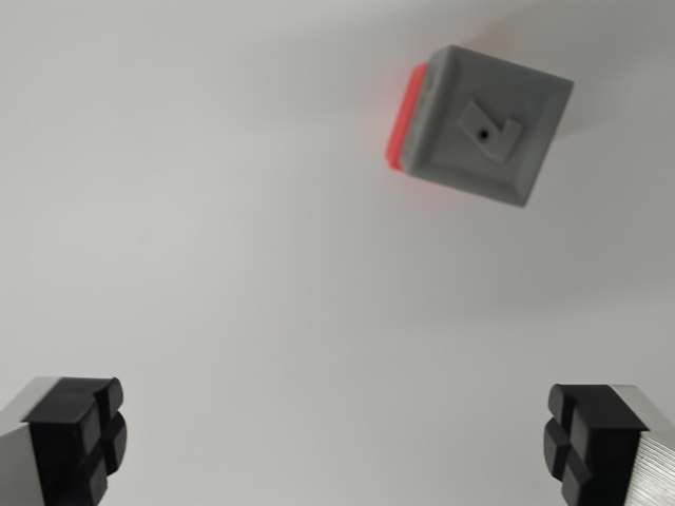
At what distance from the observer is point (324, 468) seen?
397 millimetres

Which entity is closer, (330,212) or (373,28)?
(373,28)

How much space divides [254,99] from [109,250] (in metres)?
0.139

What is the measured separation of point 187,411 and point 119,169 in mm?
176

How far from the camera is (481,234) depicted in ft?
1.140

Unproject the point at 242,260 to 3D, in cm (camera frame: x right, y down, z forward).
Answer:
(-6.9, 0.4, 35.5)

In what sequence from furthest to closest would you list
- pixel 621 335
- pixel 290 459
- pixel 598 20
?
pixel 290 459 → pixel 621 335 → pixel 598 20

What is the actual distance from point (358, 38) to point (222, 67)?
8.3cm

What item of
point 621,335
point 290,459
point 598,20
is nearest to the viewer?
point 598,20

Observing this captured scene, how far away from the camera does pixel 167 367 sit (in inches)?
14.81

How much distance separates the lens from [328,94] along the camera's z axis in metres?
0.325

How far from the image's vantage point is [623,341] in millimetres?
366

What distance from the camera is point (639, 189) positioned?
1.108ft

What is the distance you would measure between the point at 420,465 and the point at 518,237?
0.182m

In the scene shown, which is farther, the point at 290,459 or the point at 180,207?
the point at 290,459

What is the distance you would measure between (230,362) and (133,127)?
168 mm

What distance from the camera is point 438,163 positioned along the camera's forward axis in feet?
0.760

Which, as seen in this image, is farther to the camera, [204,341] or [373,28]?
[204,341]

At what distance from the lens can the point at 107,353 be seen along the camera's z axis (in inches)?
14.73

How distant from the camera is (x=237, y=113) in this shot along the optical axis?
0.329 meters

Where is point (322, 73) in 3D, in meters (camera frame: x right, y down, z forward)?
(-0.014, -0.109, 0.322)

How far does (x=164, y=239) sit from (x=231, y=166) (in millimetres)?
67

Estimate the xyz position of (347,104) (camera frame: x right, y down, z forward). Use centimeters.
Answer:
(0.1, -9.2, 32.7)
